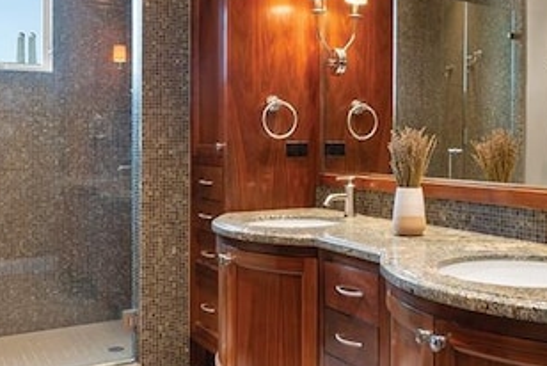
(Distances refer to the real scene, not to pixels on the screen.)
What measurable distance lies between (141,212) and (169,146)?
14.7 inches

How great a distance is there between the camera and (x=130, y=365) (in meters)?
3.42

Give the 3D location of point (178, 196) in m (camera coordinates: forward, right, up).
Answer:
(3.45, -0.50, -0.07)

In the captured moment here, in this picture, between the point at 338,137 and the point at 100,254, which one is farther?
the point at 100,254

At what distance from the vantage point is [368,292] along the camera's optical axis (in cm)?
200

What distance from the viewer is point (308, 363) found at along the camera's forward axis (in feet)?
7.53

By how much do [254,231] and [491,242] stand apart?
2.86 feet

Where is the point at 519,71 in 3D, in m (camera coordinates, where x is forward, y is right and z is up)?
(2.06, 0.84, 0.38)

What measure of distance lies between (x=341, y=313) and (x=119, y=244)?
206 cm

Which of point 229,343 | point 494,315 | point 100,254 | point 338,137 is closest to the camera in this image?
point 494,315

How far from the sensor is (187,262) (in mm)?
3469

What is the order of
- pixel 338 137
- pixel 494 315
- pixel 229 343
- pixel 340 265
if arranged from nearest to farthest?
pixel 494 315 < pixel 340 265 < pixel 229 343 < pixel 338 137

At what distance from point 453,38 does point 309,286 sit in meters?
1.11

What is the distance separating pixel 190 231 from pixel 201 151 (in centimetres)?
45

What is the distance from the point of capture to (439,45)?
97.0 inches

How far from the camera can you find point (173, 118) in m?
3.42

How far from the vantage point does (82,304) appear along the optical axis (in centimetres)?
411

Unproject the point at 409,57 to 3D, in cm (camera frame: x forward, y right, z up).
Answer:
(264, 59, 54)

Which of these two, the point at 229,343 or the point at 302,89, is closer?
the point at 229,343

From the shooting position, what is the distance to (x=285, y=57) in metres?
3.15

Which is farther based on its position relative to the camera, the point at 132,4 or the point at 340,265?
the point at 132,4

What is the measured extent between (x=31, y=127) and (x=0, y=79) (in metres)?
0.33

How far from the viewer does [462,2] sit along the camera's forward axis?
2316 mm
